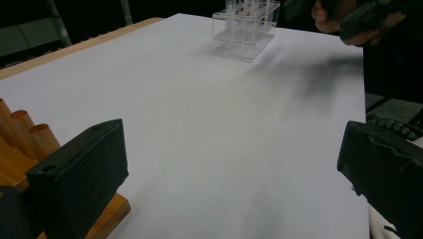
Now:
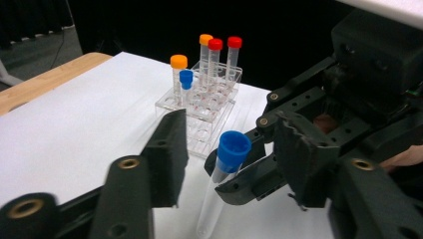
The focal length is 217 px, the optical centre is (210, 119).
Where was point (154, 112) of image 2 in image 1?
[207, 41]
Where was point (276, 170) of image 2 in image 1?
moved
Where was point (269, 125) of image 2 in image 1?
moved
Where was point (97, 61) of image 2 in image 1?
[158, 21]
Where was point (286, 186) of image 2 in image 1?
[317, 76]
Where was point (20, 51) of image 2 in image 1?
hidden
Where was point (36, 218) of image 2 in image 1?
on the gripper
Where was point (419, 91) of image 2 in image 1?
out of view
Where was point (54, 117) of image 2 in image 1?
[135, 43]
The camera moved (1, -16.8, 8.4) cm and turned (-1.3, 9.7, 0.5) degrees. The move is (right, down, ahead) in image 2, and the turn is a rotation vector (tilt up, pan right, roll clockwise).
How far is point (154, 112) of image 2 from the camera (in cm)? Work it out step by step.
Same point in image 1: (207, 41)
Lens distortion: small
Corrected for the turn = (207, 41) rotated by (1.3, -9.7, -0.5) degrees = (169, 34)
Shift in y = 34 − 112 = -78 px
Pixels from centre = 34 − 119 = -85 px
Depth = (focal length × move down − pixels from centre × move ahead) ÷ shift = (217 × (-16.8) − (-85) × 8.4) ÷ (-78) = (-3645.6 − (-714)) ÷ (-78) = -2931.6 ÷ (-78) = 37.6 cm
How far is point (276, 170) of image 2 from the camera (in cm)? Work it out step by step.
Same point in image 1: it moved, so can't triangulate
Depth by eye ≈ 12.0 cm
